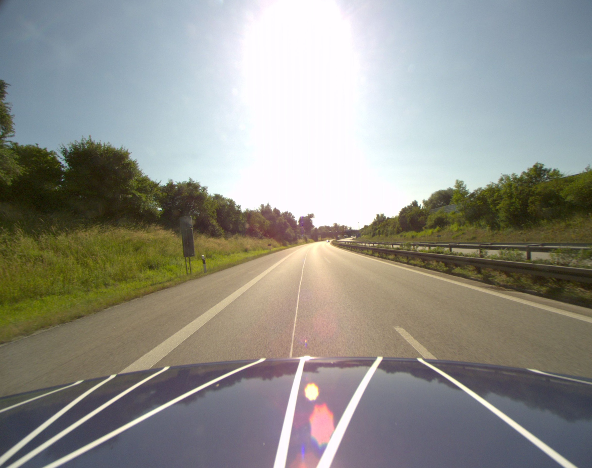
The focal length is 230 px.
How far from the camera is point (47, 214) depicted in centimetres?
1260

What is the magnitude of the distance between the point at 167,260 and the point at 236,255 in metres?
12.4

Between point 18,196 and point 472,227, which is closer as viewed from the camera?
point 18,196

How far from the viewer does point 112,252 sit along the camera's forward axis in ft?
40.0

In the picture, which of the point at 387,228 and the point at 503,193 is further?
the point at 387,228

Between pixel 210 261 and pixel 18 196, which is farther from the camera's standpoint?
pixel 210 261

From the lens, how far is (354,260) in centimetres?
1774

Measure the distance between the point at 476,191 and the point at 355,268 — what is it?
34.1 metres

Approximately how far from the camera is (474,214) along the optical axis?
34.4m

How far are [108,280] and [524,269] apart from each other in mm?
15000

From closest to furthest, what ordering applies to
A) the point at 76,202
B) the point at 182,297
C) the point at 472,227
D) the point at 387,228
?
the point at 182,297
the point at 76,202
the point at 472,227
the point at 387,228

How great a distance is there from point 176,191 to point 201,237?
19.0 feet

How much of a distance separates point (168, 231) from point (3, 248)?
13199 millimetres

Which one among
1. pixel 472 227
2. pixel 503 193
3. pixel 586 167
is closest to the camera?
pixel 586 167

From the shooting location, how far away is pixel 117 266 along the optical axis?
11.6m

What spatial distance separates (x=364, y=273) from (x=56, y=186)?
17902 mm

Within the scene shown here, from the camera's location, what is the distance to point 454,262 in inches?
344

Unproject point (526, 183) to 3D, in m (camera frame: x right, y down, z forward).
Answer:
(27.92, -6.10, 26.91)

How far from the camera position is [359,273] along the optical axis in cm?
1104

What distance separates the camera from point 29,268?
8383mm

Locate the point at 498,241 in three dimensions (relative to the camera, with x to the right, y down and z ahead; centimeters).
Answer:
(2398, 98, 2612)

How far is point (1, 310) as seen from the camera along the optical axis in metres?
6.62

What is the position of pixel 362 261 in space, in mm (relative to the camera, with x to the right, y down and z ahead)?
(5205, 2157, 17385)
